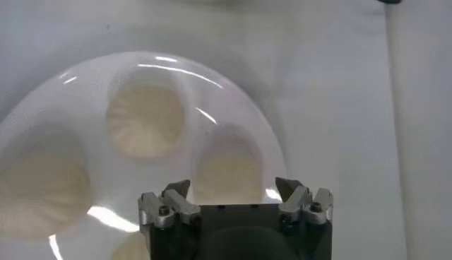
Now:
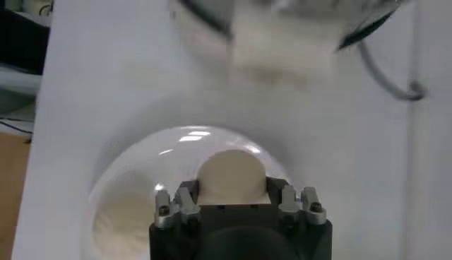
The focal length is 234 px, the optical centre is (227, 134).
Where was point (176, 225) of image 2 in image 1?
on the gripper
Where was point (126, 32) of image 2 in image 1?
out of view
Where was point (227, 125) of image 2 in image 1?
[172, 55]
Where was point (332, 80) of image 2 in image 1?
out of view
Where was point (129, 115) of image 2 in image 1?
[40, 52]
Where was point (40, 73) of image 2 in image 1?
out of view
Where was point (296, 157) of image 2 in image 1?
[264, 85]
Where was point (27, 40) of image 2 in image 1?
out of view
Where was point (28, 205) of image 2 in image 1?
out of view
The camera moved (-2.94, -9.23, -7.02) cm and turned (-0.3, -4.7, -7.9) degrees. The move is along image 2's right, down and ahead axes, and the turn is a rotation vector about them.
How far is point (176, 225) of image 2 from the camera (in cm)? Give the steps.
Match in image 1: it moves with the camera, so can't triangulate
Depth by eye ≈ 15.6 cm
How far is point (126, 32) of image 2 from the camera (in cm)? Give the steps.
Match in image 1: out of view, so can't triangulate
Depth by eye ≈ 35.4 cm
